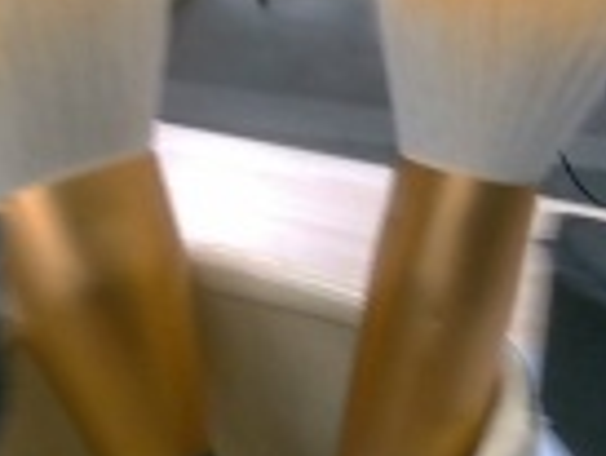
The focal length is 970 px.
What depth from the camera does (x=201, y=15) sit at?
2.12 meters

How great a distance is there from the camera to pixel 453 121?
0.11 meters

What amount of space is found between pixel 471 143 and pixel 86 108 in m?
0.05

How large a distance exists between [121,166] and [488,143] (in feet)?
0.17

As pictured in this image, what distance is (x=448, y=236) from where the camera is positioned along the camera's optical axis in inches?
4.29

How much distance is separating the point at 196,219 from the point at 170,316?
0.24 metres

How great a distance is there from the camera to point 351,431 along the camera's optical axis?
0.411 feet

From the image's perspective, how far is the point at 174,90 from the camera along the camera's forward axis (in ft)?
6.12

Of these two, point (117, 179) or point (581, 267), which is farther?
point (117, 179)

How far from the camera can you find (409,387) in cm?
11.6

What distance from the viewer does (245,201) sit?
0.38m

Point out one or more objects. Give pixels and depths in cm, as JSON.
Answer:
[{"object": "big brush", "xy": [15, 24], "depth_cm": 12.1}, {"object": "small brush", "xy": [497, 42], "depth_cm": 10.9}]

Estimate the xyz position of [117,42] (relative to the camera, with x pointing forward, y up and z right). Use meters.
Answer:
(0.131, 0.026, -0.026)

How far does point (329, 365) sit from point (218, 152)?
0.28 m

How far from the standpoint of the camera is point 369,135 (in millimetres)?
1662

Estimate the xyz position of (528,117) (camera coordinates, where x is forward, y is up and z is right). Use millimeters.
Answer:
(111, 12, 25)
